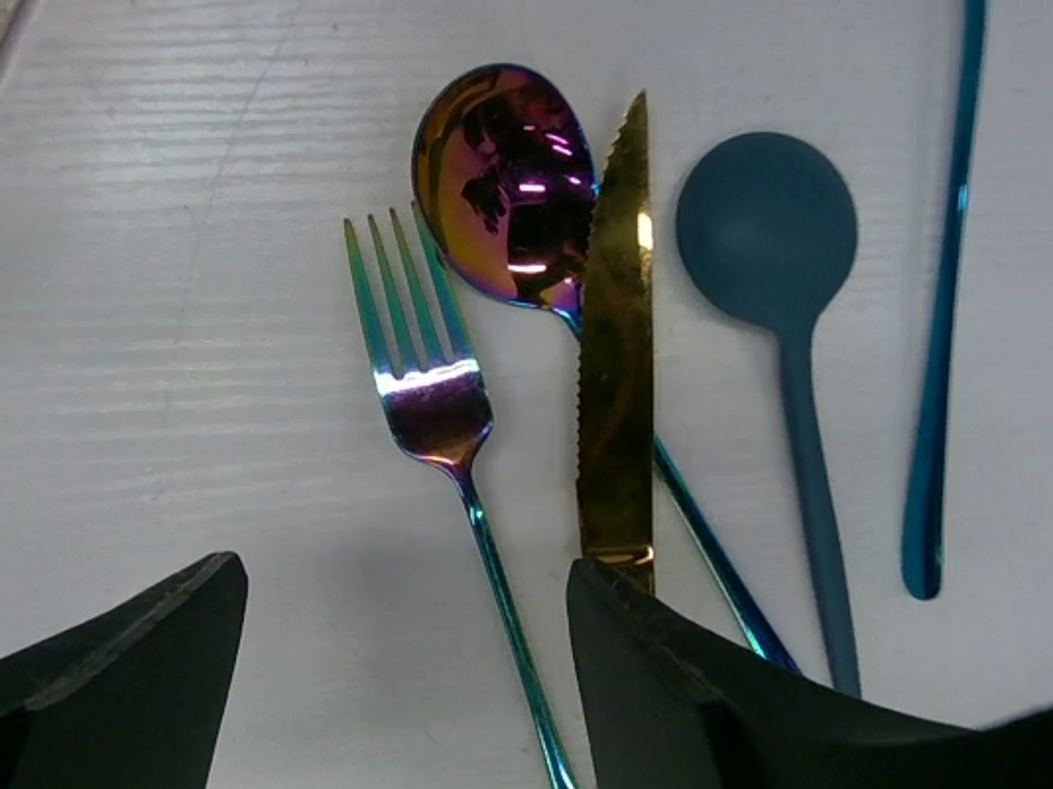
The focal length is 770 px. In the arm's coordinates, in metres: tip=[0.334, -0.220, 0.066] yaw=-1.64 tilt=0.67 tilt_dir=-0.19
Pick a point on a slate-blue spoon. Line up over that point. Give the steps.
Slate-blue spoon: at (766, 215)
Going straight down, the gripper lands at: (395, 512)
Offset right in the image ≈ 0.084 m
Offset up in the image ≈ 0.071 m
Image right, in the arm's axes = (cos(yaw), sin(yaw)) = (cos(-1.64), sin(-1.64)) = (-0.069, -0.998)
Image up, in the arm's axes = (-sin(yaw), cos(yaw)) = (0.998, -0.069)
Move = offset right × image right + offset up × image up = 0.084 × (-0.069, -0.998) + 0.071 × (0.998, -0.069) = (0.065, -0.089) m
Goal = tip + move = (0.334, -0.220) + (0.065, -0.089) = (0.399, -0.309) m
Length of the move = √(0.065² + (-0.089)²) = 0.110 m
Lined up before the move (within 0.02 m)? 0.110 ≥ 0.02, so no
